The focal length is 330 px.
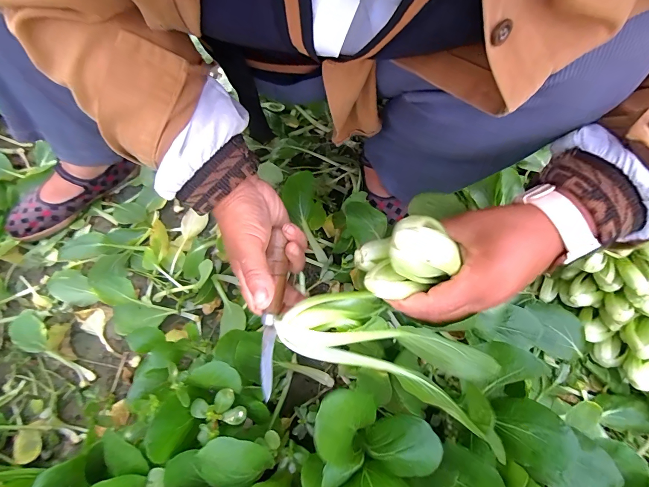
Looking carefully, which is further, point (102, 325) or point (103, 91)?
point (102, 325)

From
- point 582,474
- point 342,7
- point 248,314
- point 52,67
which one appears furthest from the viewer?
point 248,314

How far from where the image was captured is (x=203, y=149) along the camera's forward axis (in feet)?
0.917

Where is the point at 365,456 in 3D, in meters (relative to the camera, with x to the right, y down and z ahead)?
(0.045, 0.234, 0.363)

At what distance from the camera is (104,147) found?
54.5 centimetres

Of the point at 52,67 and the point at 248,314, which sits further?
the point at 248,314

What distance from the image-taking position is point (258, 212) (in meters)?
0.298

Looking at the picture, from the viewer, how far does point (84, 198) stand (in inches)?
23.38

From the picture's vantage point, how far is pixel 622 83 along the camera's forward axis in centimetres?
24.5

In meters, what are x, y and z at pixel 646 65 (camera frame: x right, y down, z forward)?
(0.228, -0.127, 0.235)

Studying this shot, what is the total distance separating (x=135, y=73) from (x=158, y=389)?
0.355 metres

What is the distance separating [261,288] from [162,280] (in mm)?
361

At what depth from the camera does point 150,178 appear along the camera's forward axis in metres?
0.642

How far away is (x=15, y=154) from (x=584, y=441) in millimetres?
1035

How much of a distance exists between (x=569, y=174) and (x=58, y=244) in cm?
75.0

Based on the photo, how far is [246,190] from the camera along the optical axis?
30.2 cm

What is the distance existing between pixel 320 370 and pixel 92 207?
0.514m

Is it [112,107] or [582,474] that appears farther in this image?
[582,474]

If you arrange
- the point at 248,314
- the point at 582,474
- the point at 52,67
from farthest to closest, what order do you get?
1. the point at 248,314
2. the point at 582,474
3. the point at 52,67

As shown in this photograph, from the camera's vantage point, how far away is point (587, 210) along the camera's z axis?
0.247 meters

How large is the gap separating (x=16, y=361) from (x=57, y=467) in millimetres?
288

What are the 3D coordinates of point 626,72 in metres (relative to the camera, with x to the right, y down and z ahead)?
(0.218, -0.123, 0.239)

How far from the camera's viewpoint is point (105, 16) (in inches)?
9.06
